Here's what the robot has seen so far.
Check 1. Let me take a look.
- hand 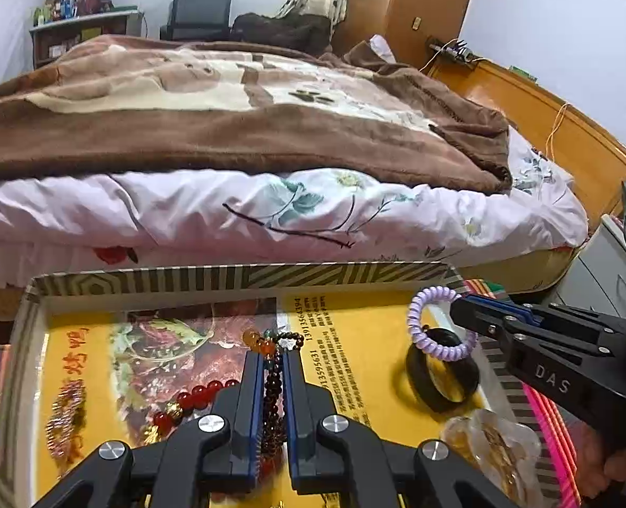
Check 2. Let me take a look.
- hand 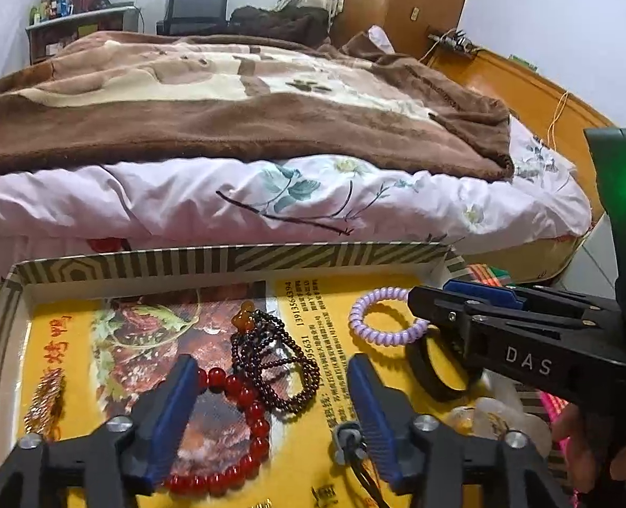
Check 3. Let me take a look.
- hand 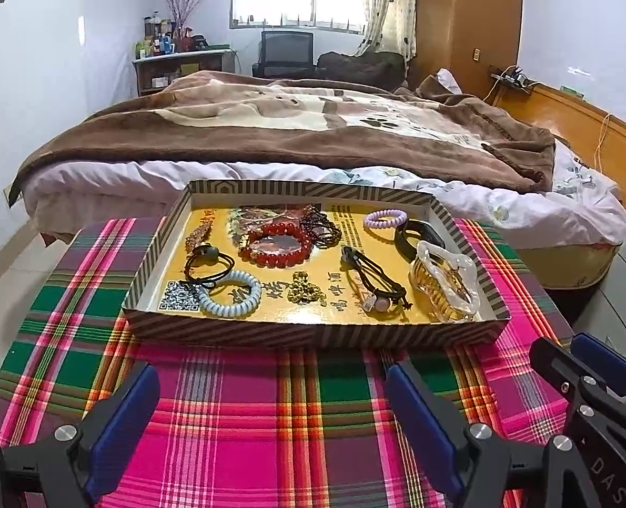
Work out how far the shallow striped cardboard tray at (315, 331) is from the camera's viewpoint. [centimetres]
The depth is 22.8 cm.
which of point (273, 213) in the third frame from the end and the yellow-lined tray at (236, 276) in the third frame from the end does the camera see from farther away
Point (273, 213) in the third frame from the end is the more distant one.
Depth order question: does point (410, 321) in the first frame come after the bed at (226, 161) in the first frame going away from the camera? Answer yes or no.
No
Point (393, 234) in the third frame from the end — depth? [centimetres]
That's 50.3 cm.
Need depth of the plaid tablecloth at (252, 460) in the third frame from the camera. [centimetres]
Roughly 17.0 cm from the viewpoint.
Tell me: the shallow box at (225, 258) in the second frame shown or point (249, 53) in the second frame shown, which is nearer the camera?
The shallow box at (225, 258) in the second frame shown.
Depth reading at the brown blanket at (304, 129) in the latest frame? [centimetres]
Somewhere near 88.1 cm.
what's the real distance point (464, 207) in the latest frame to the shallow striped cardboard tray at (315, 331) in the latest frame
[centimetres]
Estimated: 56.6 cm.
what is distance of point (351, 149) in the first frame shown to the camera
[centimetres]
64.8 cm from the camera.
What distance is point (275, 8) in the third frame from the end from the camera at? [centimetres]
It's about 193.1 cm away.
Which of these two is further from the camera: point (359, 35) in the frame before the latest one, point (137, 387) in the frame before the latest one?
The farther one is point (359, 35) in the frame before the latest one.
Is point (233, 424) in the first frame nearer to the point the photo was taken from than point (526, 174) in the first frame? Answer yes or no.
Yes
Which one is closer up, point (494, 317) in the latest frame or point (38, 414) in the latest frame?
Closer: point (38, 414) in the latest frame
